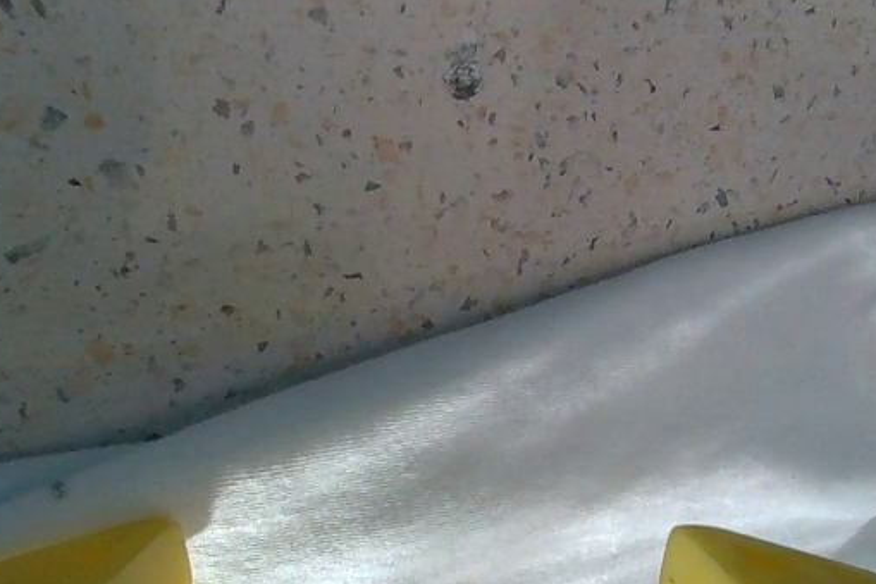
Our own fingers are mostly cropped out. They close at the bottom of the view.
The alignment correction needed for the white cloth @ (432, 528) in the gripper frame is 0.2 cm right and 2.8 cm down.
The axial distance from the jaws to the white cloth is 3.4 cm.
